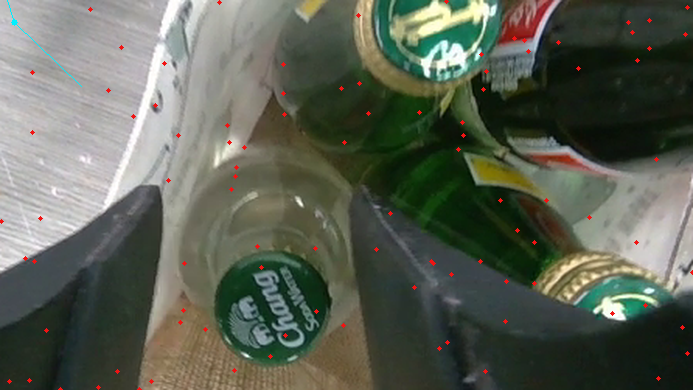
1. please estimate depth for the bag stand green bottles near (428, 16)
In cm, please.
11.5 cm
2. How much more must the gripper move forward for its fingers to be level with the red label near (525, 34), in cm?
4.4 cm
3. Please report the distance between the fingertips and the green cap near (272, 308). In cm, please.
2.6 cm
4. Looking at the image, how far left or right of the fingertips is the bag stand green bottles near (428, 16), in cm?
Right: 3.3 cm
